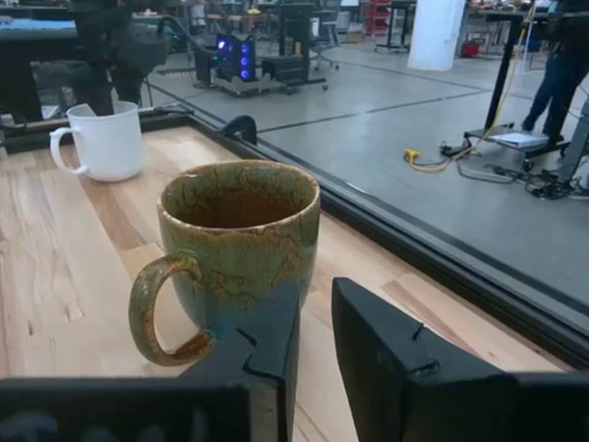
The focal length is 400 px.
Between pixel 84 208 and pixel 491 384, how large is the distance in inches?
19.61

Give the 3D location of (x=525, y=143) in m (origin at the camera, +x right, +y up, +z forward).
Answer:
(1.785, 0.605, 3.181)

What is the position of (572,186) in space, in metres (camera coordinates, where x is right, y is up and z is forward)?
(1.862, 0.233, 2.764)

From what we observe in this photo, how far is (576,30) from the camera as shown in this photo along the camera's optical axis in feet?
8.980

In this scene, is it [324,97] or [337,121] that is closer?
[337,121]

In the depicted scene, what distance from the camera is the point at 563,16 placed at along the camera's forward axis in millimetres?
2667

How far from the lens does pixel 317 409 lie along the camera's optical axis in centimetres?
24.5

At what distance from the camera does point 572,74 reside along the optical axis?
2951 millimetres

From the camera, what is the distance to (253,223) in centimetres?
29.8

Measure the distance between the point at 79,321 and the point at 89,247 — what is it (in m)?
0.111

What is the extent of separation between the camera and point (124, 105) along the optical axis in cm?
54.1

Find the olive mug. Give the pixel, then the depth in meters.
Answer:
[238, 250], 0.213 meters

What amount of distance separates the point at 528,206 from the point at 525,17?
1319 millimetres

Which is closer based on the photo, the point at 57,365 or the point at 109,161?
the point at 57,365

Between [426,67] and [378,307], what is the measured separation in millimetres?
6798

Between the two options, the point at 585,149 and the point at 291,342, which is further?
the point at 585,149

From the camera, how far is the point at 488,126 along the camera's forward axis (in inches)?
142.06

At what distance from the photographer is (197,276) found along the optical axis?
0.223 metres
